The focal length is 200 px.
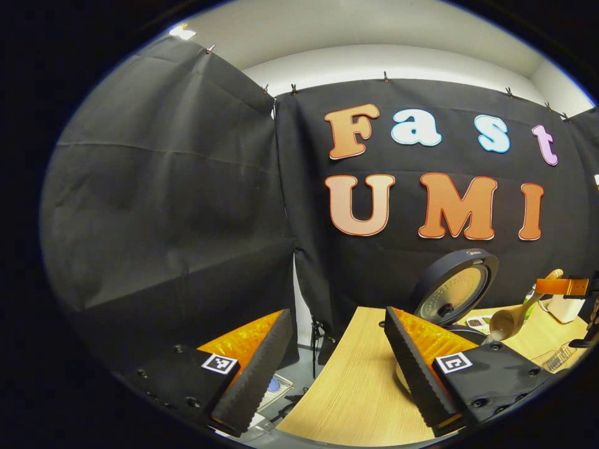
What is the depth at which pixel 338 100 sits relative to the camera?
32.84 inches

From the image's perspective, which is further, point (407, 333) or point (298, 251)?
point (298, 251)

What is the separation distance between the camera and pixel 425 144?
678 mm

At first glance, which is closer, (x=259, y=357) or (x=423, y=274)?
(x=259, y=357)

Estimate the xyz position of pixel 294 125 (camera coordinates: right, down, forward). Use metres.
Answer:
(-0.048, -0.601, 0.958)

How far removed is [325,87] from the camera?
854mm

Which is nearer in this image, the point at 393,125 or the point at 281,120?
the point at 393,125

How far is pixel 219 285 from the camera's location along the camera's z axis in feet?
1.972

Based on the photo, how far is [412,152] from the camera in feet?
2.334

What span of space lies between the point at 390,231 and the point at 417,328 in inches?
30.13

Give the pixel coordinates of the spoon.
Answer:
(510, 319)

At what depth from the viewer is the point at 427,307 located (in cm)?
30.8

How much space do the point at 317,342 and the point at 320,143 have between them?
137.6 cm

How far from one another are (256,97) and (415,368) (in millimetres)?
1161

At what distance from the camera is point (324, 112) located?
870 mm

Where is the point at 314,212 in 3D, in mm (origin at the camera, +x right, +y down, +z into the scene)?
(72, -65, 991)

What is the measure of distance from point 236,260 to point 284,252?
30.3 centimetres

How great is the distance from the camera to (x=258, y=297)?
764mm
